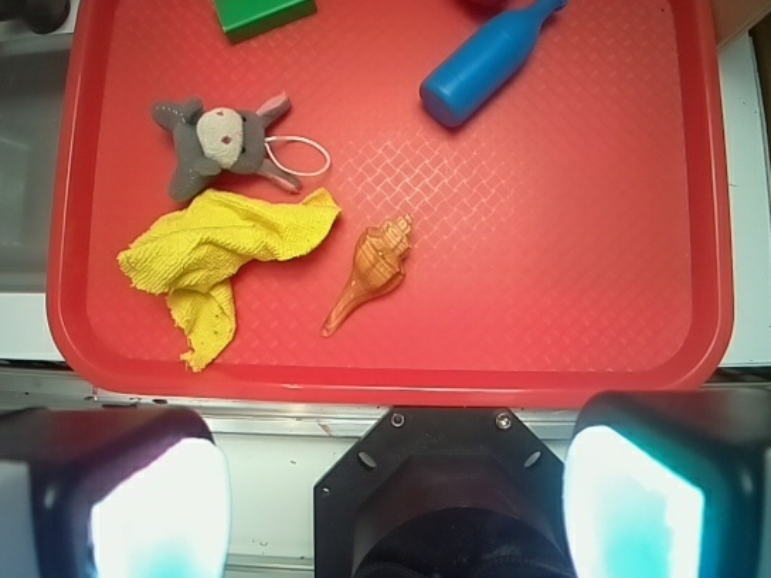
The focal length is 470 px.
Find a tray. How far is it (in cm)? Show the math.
Pixel: (590, 204)
Edges: (58, 165), (724, 165)
Span in the image = 724 - 58 = 666 px
True span: about 41.6 cm
Depth = focal length * true span / span in the image = 470 * 41.6 / 666 = 29.4 cm
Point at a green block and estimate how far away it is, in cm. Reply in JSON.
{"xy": [264, 2], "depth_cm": 29.1}
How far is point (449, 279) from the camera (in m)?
0.284
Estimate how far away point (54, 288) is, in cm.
27.7
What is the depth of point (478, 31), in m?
0.276
